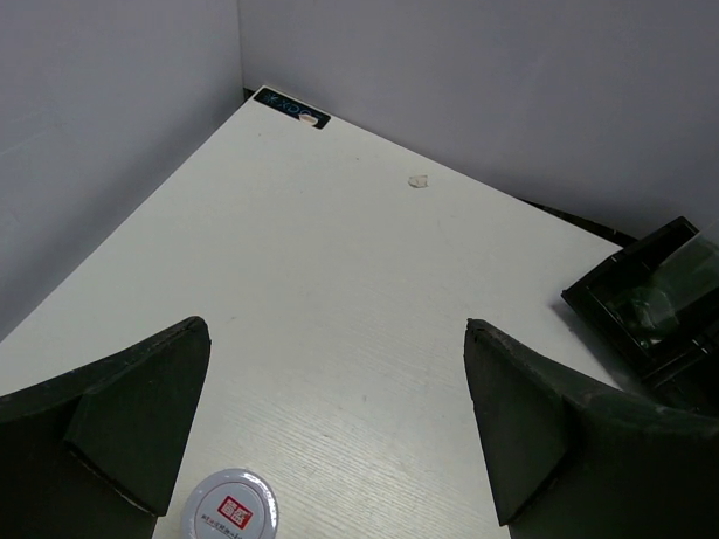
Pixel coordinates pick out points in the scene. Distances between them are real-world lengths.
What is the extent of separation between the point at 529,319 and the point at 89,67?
20.53 inches

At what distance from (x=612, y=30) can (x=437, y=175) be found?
0.248 meters

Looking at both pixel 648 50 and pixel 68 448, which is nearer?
pixel 68 448

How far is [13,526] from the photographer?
0.066 m

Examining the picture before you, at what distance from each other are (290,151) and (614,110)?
0.394 metres

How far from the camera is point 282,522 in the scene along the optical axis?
37.1cm

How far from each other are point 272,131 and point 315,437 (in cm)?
40.7

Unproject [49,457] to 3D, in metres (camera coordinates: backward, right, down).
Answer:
(-0.070, -0.049, 0.030)

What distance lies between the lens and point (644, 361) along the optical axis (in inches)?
18.72

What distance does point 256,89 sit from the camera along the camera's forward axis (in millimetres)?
685

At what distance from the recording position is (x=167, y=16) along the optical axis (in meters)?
0.490

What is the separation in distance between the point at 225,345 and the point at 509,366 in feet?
1.253

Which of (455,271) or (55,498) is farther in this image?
(455,271)

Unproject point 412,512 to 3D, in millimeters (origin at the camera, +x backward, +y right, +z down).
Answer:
(-393, 46, 211)

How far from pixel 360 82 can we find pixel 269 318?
13.71 inches

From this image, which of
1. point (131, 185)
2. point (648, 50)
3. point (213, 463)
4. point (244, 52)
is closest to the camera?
point (213, 463)

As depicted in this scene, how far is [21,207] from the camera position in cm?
41.8

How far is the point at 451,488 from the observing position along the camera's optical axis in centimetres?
41.1

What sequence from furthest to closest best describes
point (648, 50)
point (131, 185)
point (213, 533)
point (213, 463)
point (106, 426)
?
point (131, 185) → point (648, 50) → point (213, 463) → point (213, 533) → point (106, 426)

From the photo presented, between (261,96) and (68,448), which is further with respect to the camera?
(261,96)

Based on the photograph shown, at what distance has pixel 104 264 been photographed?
0.471 m

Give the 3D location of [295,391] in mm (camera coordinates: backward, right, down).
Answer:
(-434, -61, 116)

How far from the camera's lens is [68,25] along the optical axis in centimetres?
38.7
